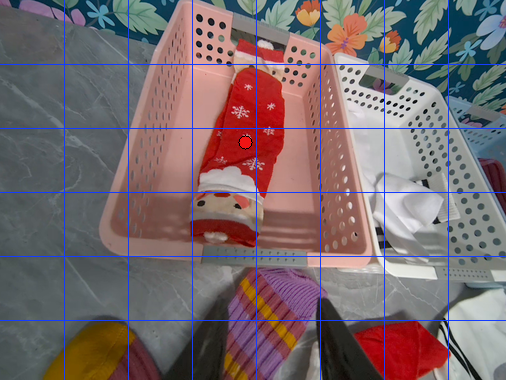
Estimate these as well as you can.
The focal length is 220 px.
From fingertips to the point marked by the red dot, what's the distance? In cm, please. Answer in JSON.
{"estimate_cm": 21}
